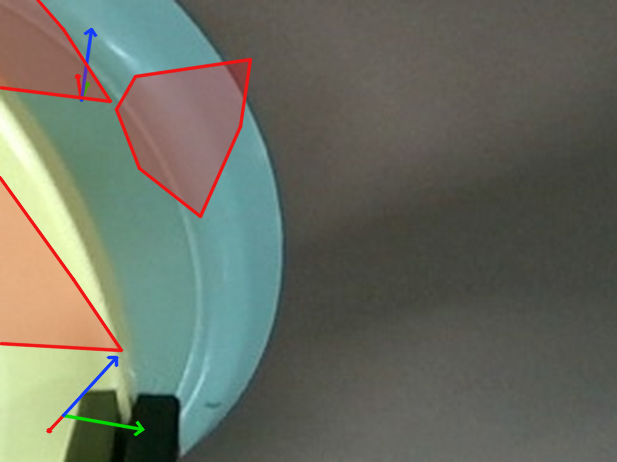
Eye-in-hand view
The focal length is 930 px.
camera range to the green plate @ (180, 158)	20.8 cm.
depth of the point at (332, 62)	20.3 cm.
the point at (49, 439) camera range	17.8 cm.
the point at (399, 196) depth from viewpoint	21.6 cm.
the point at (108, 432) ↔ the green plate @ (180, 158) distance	7.8 cm.
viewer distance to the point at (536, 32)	19.6 cm.
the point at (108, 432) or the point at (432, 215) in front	The point at (108, 432).
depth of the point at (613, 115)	20.3 cm.
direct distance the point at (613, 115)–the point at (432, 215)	4.5 cm.
